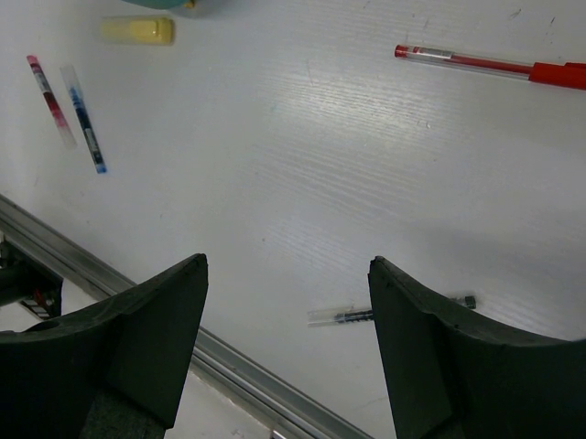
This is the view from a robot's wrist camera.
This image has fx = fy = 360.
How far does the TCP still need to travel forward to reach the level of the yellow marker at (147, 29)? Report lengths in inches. about 11.2 inches
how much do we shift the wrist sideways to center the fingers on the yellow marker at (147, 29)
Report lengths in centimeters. 14.7 centimeters left
